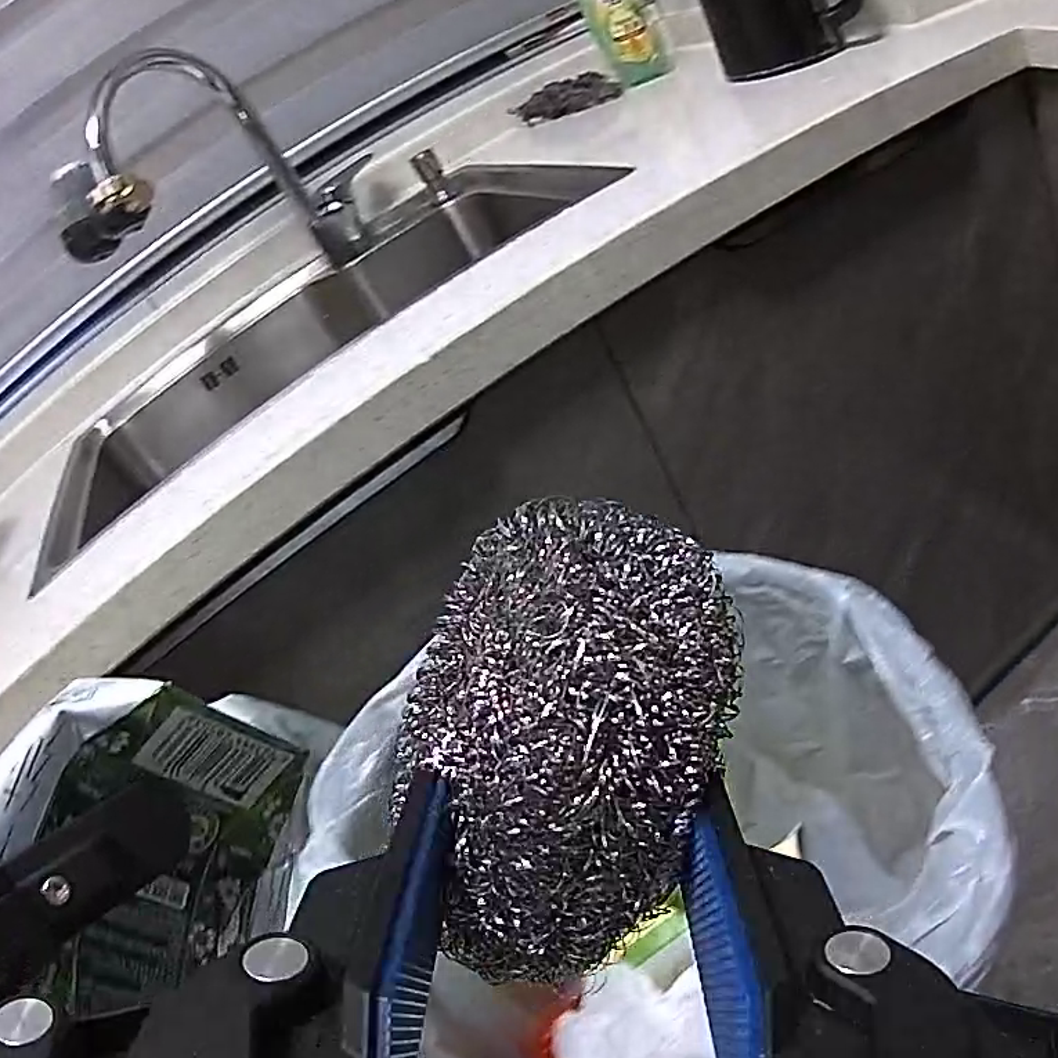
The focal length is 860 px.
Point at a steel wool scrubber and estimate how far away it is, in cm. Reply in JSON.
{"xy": [577, 688], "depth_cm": 11.4}
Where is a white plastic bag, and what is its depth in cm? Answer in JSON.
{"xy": [862, 743], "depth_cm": 34.4}
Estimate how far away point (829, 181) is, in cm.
57.9
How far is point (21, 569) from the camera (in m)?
0.633
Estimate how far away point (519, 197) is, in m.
0.771
